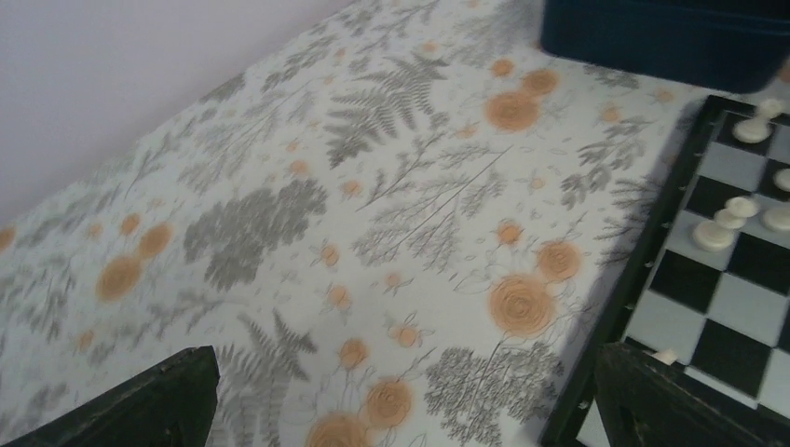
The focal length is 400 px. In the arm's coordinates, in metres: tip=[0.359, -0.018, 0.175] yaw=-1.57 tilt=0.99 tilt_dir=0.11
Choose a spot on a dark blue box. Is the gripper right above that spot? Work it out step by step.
Dark blue box: pixel (712, 44)
Where the gripper would land: (456, 427)
Error right in the picture ≈ 0.210 m
Error up in the picture ≈ 0.244 m
Picture right, in the arm's axes = (cos(yaw), sin(yaw)) = (cos(-1.57), sin(-1.57)) = (0.001, -1.000)
Picture up, in the arm's axes = (-sin(yaw), cos(yaw)) = (1.000, 0.001)
Move = error right × picture right + error up × picture up = 0.210 × (0.001, -1.000) + 0.244 × (1.000, 0.001) = (0.244, -0.210) m
Goal = tip + move = (0.359, -0.018) + (0.244, -0.210) = (0.603, -0.228) m
Length of the move = √(0.244² + (-0.210)²) = 0.322 m
Lined up (within 0.02 m)? 0.322 ≥ 0.02, so no
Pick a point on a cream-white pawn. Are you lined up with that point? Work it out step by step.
Cream-white pawn: pixel (753, 129)
Where the gripper would land: (456, 427)
Error right in the picture ≈ 0.216 m
Error up in the picture ≈ 0.174 m
Picture right, in the arm's axes = (cos(yaw), sin(yaw)) = (cos(-1.57), sin(-1.57)) = (0.001, -1.000)
Picture up, in the arm's axes = (-sin(yaw), cos(yaw)) = (1.000, 0.001)
Move = error right × picture right + error up × picture up = 0.216 × (0.001, -1.000) + 0.174 × (1.000, 0.001) = (0.174, -0.216) m
Goal = tip + move = (0.359, -0.018) + (0.174, -0.216) = (0.533, -0.234) m
Length of the move = √(0.174² + (-0.216)²) = 0.277 m
Lined up (within 0.02 m)? 0.277 ≥ 0.02, so no
